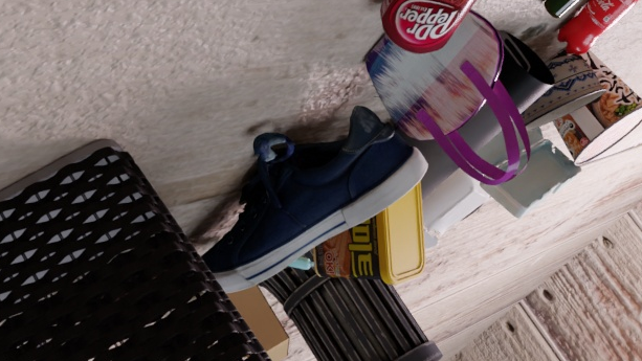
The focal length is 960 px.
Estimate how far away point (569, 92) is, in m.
1.116
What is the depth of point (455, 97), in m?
0.831
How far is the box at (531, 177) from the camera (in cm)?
119.6
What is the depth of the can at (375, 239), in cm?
102.7
